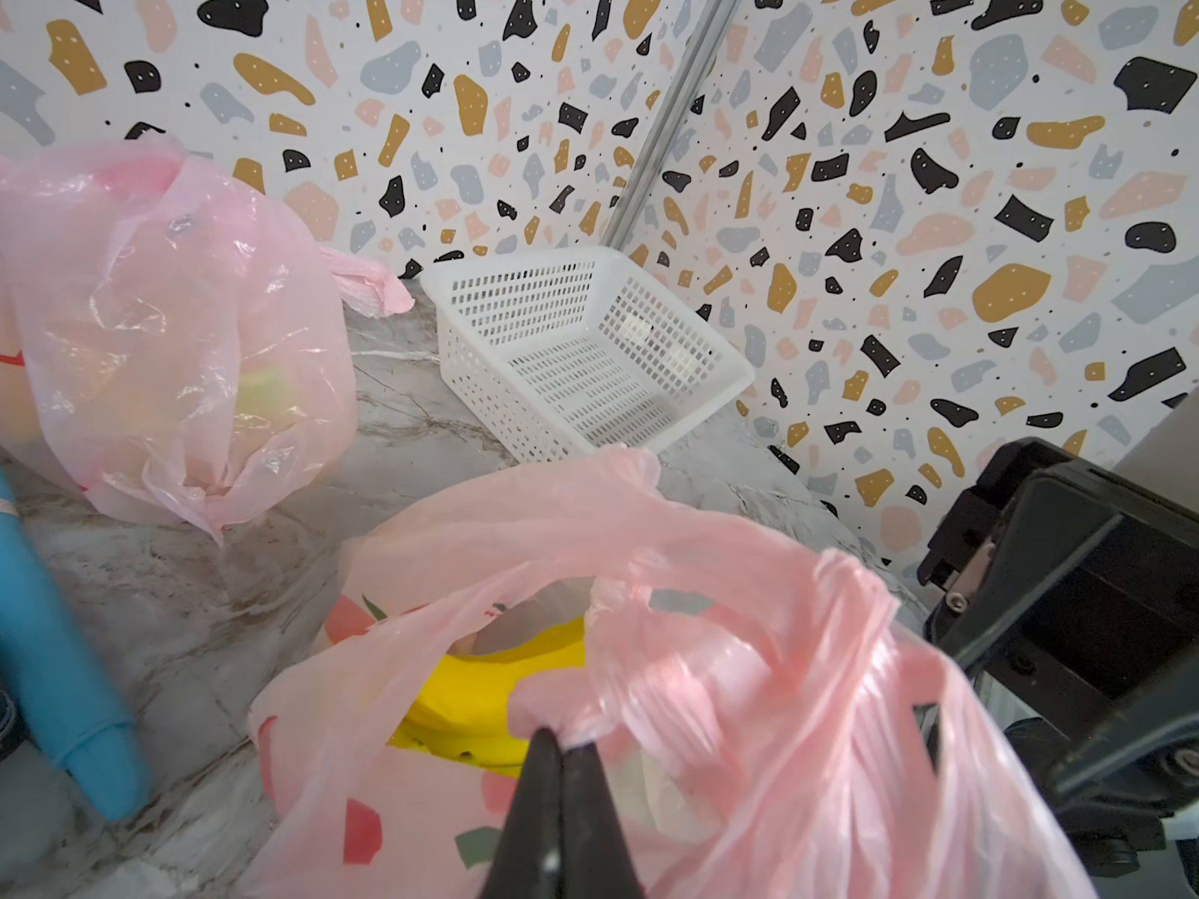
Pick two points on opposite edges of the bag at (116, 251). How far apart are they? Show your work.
Actual size ≈ 19.3 cm
Edge pixels: (3, 454), (177, 143)
Size in the image = √((177 − 3)² + (454 − 143)²) = 356 px
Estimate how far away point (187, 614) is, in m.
0.307
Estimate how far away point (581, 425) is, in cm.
57.4
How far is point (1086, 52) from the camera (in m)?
0.494
